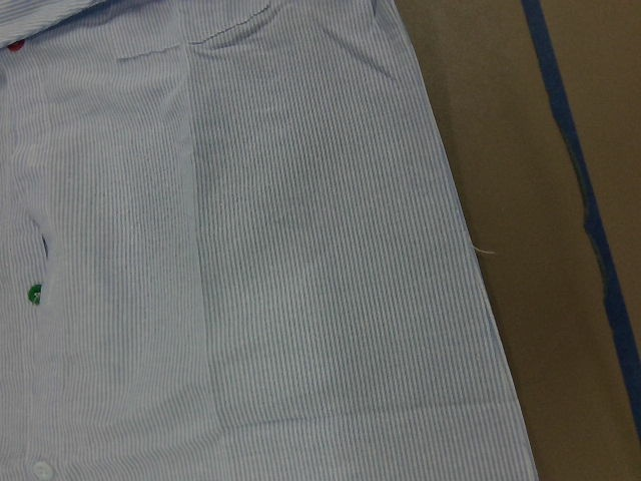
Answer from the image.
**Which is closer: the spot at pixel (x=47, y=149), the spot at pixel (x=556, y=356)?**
spot at pixel (x=556, y=356)

